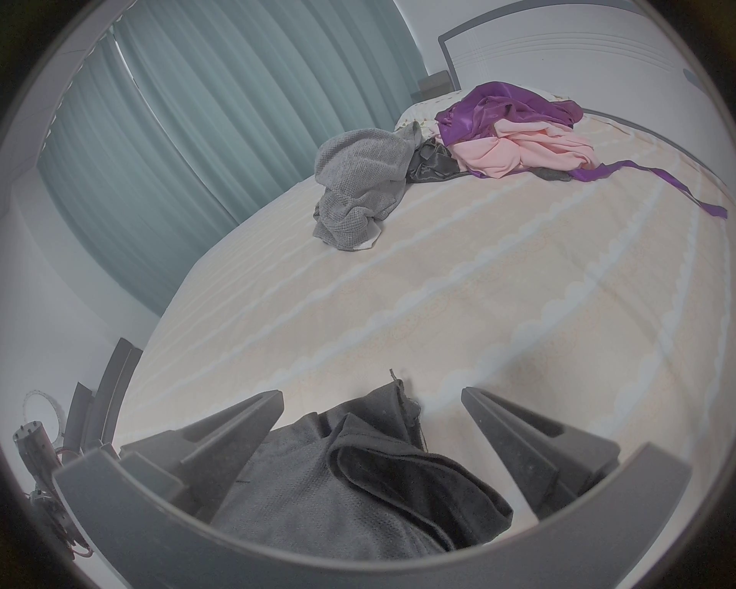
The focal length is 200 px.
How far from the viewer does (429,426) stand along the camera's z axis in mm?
103

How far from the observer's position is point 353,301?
7.67 inches

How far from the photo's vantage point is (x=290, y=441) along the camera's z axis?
0.112 meters

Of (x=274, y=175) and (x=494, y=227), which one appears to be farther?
(x=274, y=175)

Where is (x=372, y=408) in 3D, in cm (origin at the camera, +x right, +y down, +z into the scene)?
(0.3, 6.9, 11.2)

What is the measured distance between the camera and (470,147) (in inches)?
9.29

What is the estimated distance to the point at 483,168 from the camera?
0.241 meters

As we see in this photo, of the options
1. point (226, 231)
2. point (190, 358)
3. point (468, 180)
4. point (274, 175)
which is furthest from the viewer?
point (226, 231)

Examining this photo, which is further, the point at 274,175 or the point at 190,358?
the point at 274,175

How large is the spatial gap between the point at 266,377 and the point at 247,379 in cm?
3.3

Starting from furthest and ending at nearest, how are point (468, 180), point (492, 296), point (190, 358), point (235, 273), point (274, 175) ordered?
point (274, 175) → point (235, 273) → point (190, 358) → point (468, 180) → point (492, 296)

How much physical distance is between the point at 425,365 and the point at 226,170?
160.2 centimetres

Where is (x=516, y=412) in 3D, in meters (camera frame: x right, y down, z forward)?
(0.057, 0.045, 0.059)

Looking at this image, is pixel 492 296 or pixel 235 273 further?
pixel 235 273

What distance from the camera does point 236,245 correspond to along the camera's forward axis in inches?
25.75

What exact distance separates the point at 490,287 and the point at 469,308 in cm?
2.5

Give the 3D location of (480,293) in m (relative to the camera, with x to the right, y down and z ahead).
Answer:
(0.088, -0.001, 0.142)

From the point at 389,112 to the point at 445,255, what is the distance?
4.882 ft

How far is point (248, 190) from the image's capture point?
1160 millimetres

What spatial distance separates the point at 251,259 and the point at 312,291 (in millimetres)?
306

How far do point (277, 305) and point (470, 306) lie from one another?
0.227 metres

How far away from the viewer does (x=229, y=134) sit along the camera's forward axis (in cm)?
87.8

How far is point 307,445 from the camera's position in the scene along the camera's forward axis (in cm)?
10.4
